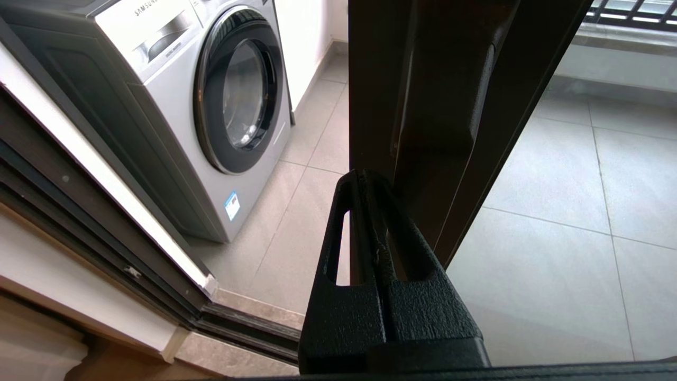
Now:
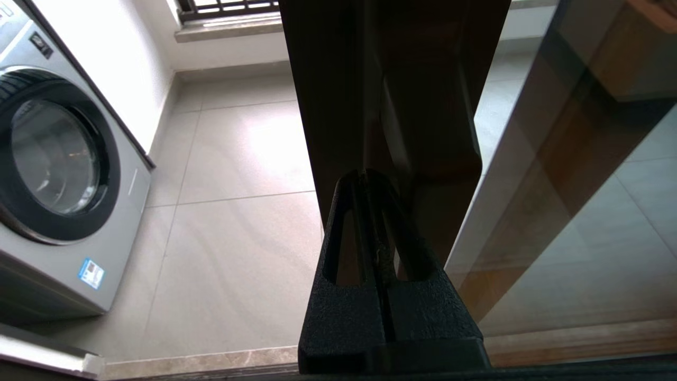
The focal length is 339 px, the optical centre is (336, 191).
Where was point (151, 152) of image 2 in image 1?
[296, 110]
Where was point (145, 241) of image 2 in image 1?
[273, 190]
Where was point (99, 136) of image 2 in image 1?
[274, 84]
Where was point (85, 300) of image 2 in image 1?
[220, 227]
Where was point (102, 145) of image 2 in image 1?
[274, 92]
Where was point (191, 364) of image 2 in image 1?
[290, 319]
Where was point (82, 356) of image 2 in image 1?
[206, 275]
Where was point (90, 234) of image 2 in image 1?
[243, 171]
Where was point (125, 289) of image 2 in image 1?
[246, 228]
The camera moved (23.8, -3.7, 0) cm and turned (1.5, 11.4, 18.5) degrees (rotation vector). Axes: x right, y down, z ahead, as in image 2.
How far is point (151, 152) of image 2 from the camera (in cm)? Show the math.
In image 1: (296, 110)
Lens distortion: small
Without the rotation = (296, 110) rotated by (-1.5, -11.4, -18.5) degrees = (203, 144)
Shift in x = 203 - 151 = 52 px
Pixels from centre = 203 - 336 = -133 px
Depth = (focal length * move right - pixels from centre * move ahead) / shift = (339 * 23.8 - (-133) * 0) / 52 = (8068.2 - 0) / 52 = 8068.2 / 52 = 155.2 cm
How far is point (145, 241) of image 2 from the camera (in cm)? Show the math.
In image 1: (273, 190)
Lens distortion: small
Without the rotation = (273, 190) rotated by (-1.5, -11.4, -18.5) degrees = (205, 231)
Shift in x = 205 - 145 = 60 px
Pixels from centre = 205 - 336 = -131 px
Depth = (focal length * move right - pixels from centre * move ahead) / shift = (339 * 23.8 - (-131) * 0) / 60 = (8068.2 - 0) / 60 = 8068.2 / 60 = 134.5 cm
